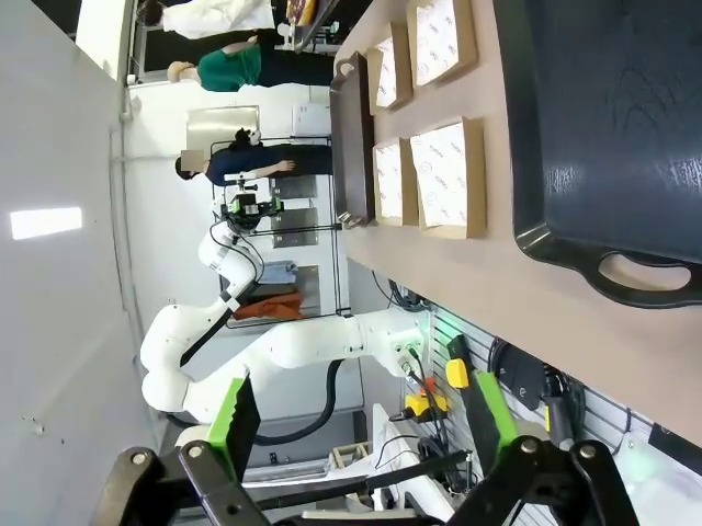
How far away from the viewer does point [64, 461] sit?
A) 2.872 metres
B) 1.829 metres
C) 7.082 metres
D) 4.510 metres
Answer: B
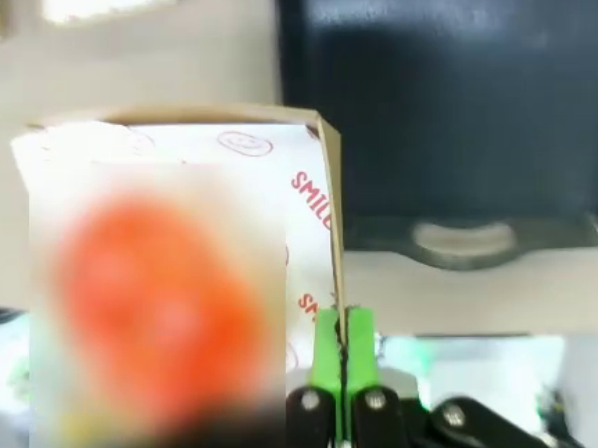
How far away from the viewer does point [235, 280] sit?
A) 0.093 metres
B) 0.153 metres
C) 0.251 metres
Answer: B
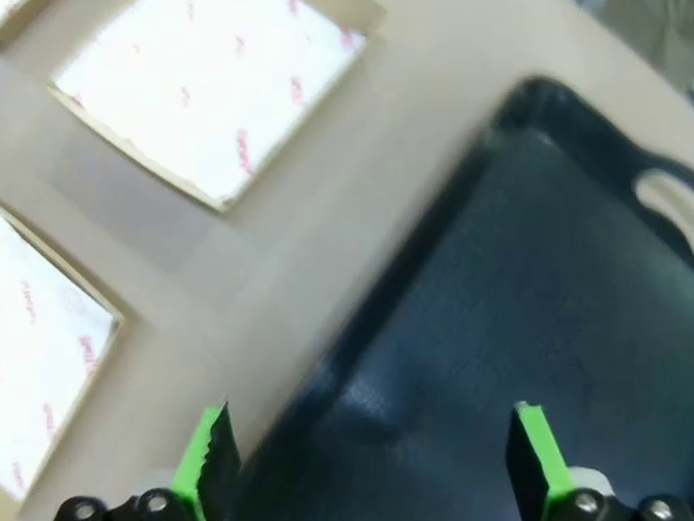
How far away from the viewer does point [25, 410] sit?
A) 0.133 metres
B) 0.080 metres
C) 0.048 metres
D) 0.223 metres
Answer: D
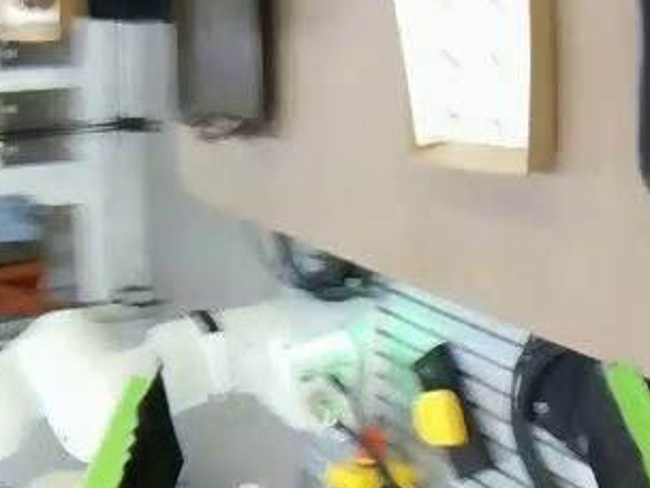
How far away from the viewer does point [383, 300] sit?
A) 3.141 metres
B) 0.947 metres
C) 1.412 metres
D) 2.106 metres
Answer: B
